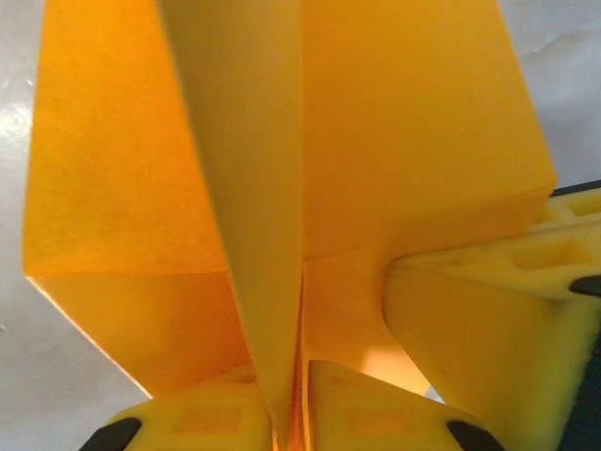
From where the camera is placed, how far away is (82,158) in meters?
0.067

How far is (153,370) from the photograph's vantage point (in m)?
0.082

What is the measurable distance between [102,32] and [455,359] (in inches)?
3.23

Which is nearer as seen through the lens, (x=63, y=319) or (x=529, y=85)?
(x=63, y=319)

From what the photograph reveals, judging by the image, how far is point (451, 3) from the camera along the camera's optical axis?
0.245ft

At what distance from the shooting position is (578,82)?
11.7 cm

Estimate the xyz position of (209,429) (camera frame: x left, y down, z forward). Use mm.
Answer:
(15, 34, 67)

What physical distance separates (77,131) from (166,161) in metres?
0.016

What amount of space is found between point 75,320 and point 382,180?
2.46 inches

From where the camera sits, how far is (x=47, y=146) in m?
0.066

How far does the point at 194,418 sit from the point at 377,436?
0.031 meters

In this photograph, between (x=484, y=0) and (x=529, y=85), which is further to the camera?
(x=529, y=85)

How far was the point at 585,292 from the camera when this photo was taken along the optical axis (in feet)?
0.157

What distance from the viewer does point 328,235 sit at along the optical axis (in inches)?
3.14

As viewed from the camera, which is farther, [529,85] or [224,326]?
[529,85]

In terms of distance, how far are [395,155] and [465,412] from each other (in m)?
0.047

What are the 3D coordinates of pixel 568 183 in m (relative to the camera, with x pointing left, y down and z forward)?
(-0.085, -0.013, 0.129)

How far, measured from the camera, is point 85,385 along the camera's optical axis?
9.1 centimetres

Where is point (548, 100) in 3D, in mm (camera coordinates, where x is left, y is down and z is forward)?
(-70, -35, 115)

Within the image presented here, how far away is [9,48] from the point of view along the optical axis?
0.069 meters

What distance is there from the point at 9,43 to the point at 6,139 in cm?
1.7
